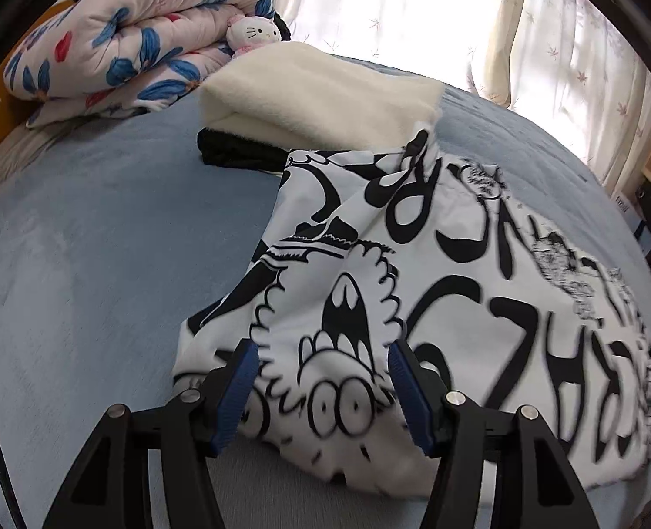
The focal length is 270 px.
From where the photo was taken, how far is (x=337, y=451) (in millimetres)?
101

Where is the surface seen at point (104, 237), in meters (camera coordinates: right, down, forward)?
(-0.187, -0.026, 0.170)

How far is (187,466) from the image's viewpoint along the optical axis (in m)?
0.044

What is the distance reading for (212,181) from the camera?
235mm

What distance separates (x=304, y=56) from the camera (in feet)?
0.930

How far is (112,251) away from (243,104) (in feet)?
0.581

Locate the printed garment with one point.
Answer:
[430,287]

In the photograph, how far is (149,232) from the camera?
0.182m

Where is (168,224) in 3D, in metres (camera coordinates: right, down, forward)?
(-0.127, -0.034, 0.190)

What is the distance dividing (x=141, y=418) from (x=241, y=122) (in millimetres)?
256

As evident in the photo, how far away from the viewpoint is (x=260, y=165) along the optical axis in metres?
0.255

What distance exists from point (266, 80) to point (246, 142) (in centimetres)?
7.2

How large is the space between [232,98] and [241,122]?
27mm

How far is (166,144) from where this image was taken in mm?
286

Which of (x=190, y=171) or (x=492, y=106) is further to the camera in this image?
(x=492, y=106)

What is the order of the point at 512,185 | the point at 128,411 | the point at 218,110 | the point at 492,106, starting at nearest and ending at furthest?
the point at 128,411, the point at 218,110, the point at 512,185, the point at 492,106

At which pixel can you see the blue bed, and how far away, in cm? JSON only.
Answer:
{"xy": [104, 265], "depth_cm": 15.4}

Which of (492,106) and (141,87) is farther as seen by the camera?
(492,106)

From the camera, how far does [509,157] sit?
38.4cm
